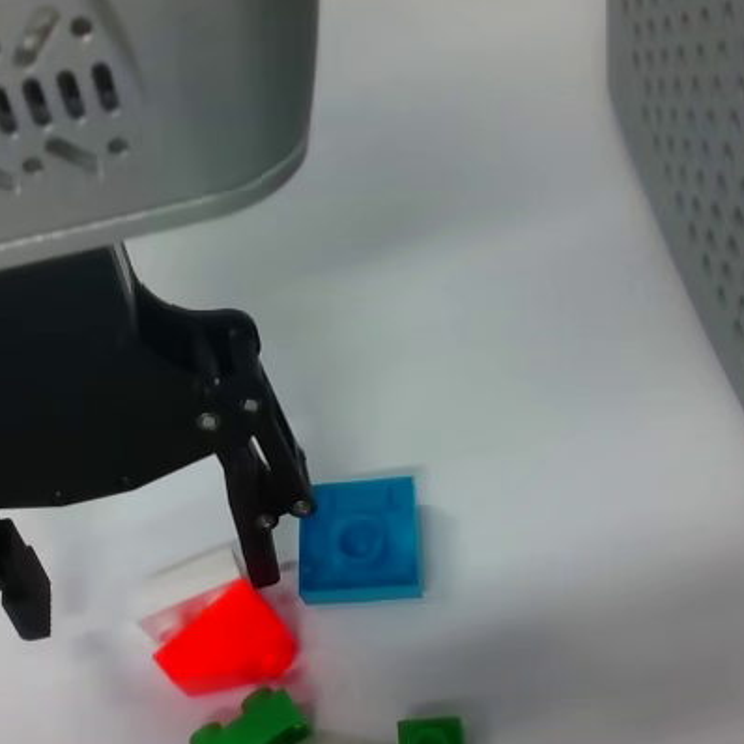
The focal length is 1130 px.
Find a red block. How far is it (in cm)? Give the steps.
Location: (234, 643)
Endpoints: (185, 690), (274, 614)
Size in pixels = √((274 - 185)² + (690 - 614)²) = 117 px
Actual size ≈ 3.1 cm
Depth = focal length · actual size / size in pixels = 1130 · 3.1 / 117 = 29.9 cm
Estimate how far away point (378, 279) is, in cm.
34.5
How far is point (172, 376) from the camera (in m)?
0.219
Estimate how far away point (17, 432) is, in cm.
22.4
